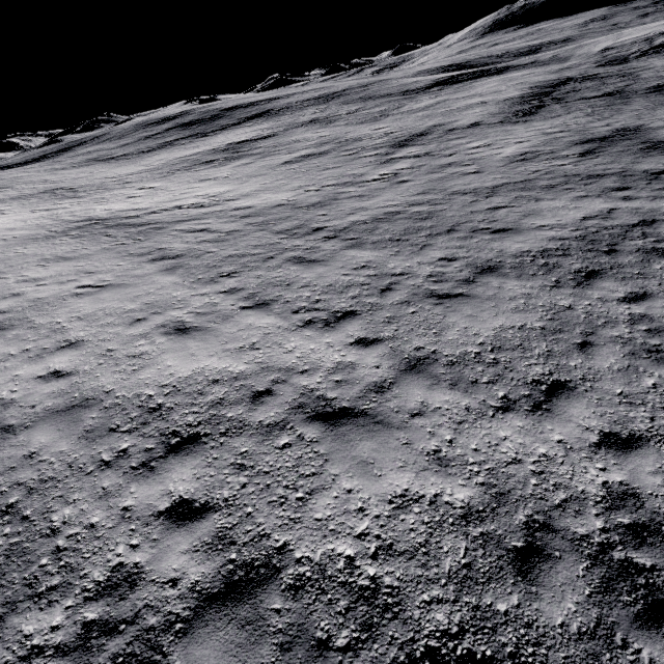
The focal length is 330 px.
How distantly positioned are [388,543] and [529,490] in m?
1.92

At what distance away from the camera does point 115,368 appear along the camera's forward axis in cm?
632

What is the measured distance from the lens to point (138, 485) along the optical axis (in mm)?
4449

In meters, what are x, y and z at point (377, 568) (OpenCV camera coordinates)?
(0.49, 2.54, 3.57)

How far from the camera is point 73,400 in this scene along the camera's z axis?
5664mm

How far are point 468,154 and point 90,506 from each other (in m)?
20.7

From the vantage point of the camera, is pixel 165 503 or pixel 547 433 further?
pixel 547 433

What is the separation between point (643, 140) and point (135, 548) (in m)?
22.6

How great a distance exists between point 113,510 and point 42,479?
50.5 inches

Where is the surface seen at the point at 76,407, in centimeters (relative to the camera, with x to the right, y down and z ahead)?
(-428, 126, 555)

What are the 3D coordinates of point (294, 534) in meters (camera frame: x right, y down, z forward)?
(-0.44, 2.37, 3.88)

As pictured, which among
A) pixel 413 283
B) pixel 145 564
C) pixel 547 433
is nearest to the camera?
pixel 145 564

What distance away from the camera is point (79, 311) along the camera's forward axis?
8.23 metres

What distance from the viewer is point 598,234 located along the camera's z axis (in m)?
9.15

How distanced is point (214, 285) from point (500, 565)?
27.7 ft

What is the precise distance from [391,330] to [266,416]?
3.16m

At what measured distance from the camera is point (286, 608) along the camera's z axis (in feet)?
10.9

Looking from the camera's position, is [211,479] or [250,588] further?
[211,479]

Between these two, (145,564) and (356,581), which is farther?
(145,564)

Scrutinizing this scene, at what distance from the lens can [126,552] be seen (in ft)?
12.5

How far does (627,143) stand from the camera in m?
14.9

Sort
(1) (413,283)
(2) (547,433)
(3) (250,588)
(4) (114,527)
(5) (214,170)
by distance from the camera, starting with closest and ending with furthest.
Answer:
1. (3) (250,588)
2. (4) (114,527)
3. (2) (547,433)
4. (1) (413,283)
5. (5) (214,170)

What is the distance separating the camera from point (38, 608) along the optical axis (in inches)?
135
